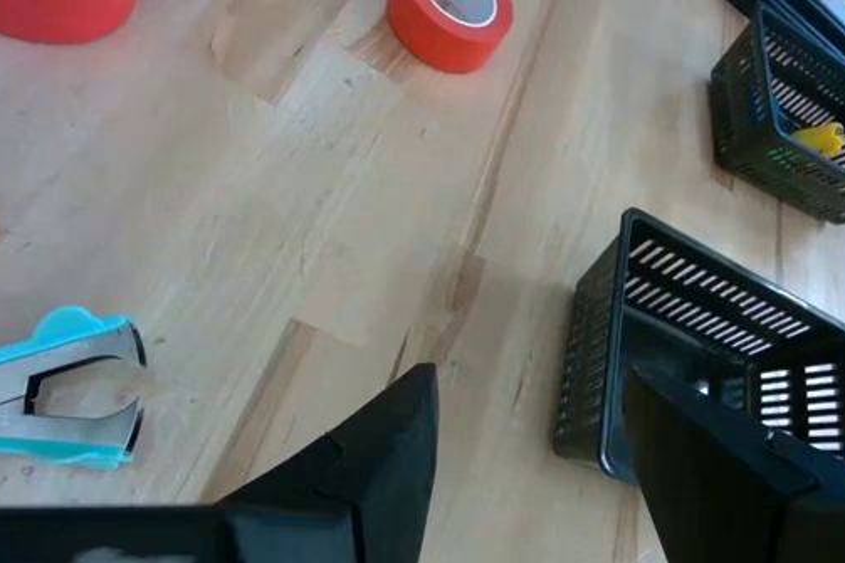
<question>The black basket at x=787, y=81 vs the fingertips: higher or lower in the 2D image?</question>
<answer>The black basket at x=787, y=81 is higher in the 2D image.</answer>
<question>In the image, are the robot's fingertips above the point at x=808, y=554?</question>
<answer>Yes.</answer>
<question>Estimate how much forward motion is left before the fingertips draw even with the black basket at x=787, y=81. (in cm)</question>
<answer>Still 34.8 centimeters.</answer>
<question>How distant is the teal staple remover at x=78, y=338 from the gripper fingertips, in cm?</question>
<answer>I estimate 13.4 centimeters.</answer>
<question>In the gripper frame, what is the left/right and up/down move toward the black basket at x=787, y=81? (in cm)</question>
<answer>The gripper should go 21.3 centimeters to the right and 6.6 centimeters up.</answer>
